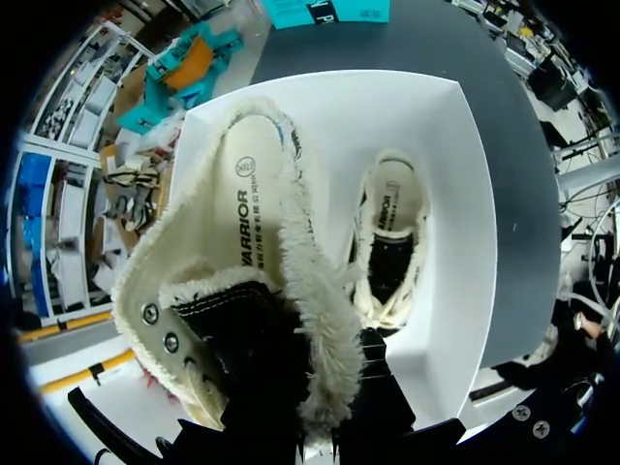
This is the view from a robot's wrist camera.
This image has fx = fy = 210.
Input: Between the point at (476, 283) and the point at (353, 168), what's closest to the camera?
(A) the point at (353, 168)
(B) the point at (476, 283)
Output: B
Input: Range to the point at (345, 184)?
(A) 27 cm
(B) 18 cm
Output: A
Input: Give me the depth of the point at (486, 240).
(A) 8 cm
(B) 13 cm
Output: B
Input: At what distance from the camera does the point at (475, 269) appear?
(A) 15 cm
(B) 28 cm
Output: A
Input: In three-dimensional space, how far apart are the point at (476, 283) and the point at (353, 168)?
(A) 4 cm
(B) 21 cm
(C) 12 cm
(D) 7 cm
Output: B
Input: Is the point at (184, 111) in excess of 50 cm from the lens?
(A) No
(B) Yes
Output: B
Input: The point at (158, 176): less than 54 cm from camera?
(A) No
(B) Yes
Output: A
